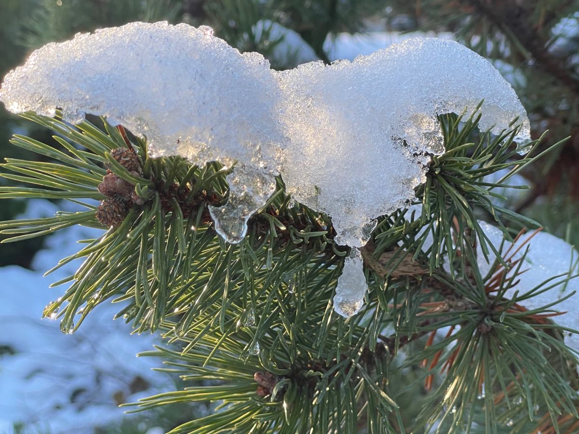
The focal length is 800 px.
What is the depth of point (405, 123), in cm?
20.6
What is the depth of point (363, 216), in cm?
20.3
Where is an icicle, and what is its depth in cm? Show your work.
Position in the image: (351, 286)
Opposite edges: (345, 316), (356, 249)
Span in the image = √((356 − 345)² + (316 − 249)²) = 68 px
Real span ≈ 1.9 cm
Distance from the camera = focal length × real span / span in the image = 800 × 1.9 / 68 = 22.4 cm
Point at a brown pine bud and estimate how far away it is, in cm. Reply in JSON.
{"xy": [116, 186], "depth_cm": 19.9}
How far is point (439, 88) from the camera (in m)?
0.209
